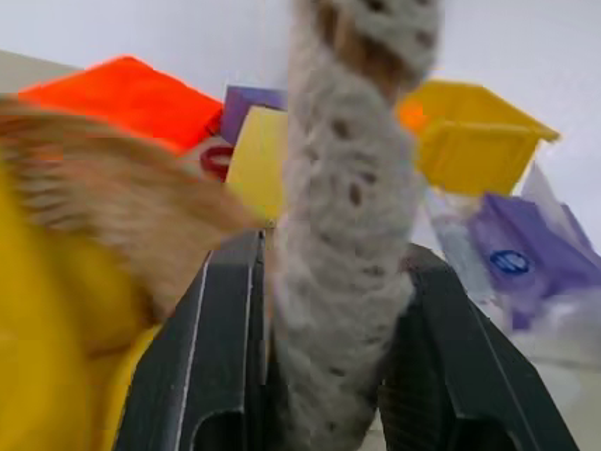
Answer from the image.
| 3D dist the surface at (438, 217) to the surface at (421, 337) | 352 millimetres. |
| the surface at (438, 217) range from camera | 408 millimetres. |
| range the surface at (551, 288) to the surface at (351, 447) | 327 millimetres. |
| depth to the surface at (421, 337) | 67 millimetres. |
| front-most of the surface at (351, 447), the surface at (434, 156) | The surface at (351, 447). |
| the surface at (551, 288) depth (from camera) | 363 millimetres. |
